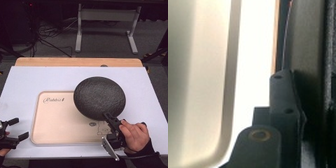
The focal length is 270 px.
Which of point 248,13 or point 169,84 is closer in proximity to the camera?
point 169,84

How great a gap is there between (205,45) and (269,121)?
0.213 meters

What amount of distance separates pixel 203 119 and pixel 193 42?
7.9 cm

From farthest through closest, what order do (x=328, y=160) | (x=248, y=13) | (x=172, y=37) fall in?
(x=248, y=13), (x=172, y=37), (x=328, y=160)

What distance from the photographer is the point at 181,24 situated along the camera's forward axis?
23.9 cm

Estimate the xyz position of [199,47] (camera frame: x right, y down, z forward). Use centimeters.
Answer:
(-5.0, -3.6, 26.9)

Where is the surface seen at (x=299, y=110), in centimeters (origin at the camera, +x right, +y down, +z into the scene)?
(1.5, 0.8, 8.2)

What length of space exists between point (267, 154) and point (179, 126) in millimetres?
196

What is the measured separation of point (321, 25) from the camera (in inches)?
3.15

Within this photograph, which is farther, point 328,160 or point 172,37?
point 172,37

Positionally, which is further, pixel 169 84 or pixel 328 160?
pixel 169 84

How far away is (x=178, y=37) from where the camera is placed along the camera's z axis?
0.237 m

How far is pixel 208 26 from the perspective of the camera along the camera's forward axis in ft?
0.923

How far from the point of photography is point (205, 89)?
28.5cm

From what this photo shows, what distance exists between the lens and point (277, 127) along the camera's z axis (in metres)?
0.079

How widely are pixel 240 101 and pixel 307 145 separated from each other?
0.978ft

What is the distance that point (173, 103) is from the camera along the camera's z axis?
0.236 m

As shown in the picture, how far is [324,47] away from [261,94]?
15.41 inches

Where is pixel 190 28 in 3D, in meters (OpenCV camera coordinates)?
(-0.056, -0.051, 0.254)

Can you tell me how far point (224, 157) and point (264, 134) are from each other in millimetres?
248

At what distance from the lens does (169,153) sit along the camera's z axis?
0.772ft

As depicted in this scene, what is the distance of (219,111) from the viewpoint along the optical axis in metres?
0.315

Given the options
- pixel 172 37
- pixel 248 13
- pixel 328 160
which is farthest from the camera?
pixel 248 13
